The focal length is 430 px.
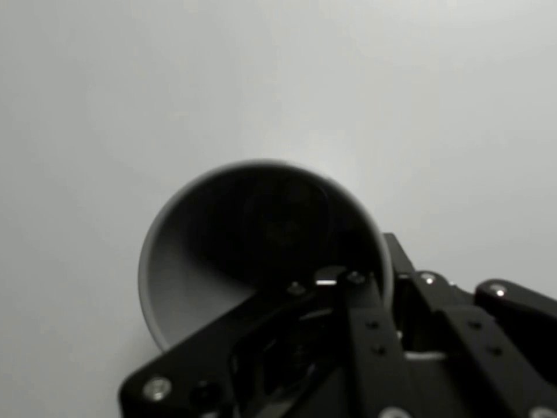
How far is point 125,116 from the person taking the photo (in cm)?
26.9

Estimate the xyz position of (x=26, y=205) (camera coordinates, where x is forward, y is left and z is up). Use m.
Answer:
(0.287, 0.166, 0.002)

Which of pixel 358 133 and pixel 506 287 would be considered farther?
pixel 358 133

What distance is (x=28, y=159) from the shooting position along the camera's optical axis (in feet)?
0.93

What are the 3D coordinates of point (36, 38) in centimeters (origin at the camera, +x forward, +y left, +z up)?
(26.9, 14.9, 10.5)

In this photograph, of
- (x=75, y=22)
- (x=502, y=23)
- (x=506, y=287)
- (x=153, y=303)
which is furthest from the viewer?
(x=75, y=22)

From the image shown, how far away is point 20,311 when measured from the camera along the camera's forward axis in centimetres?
30.1

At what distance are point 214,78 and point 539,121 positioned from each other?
0.19 m

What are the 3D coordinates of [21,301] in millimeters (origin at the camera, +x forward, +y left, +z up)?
(300, 177, -64)

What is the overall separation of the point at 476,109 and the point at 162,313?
0.20m

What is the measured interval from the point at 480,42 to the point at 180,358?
23.4 cm

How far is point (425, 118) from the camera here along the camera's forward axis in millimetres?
247

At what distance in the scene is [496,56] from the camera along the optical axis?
0.777 feet

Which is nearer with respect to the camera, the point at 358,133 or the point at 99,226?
the point at 358,133

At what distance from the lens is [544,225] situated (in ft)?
0.81

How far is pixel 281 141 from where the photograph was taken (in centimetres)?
25.9

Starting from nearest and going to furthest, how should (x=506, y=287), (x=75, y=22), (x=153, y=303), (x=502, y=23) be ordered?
(x=506, y=287)
(x=153, y=303)
(x=502, y=23)
(x=75, y=22)

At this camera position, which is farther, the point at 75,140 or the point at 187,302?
the point at 75,140

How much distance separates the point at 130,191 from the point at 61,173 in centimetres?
4.7

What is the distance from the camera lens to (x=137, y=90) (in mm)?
266

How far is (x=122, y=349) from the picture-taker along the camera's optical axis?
11.66 inches

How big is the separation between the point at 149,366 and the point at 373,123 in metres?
0.20
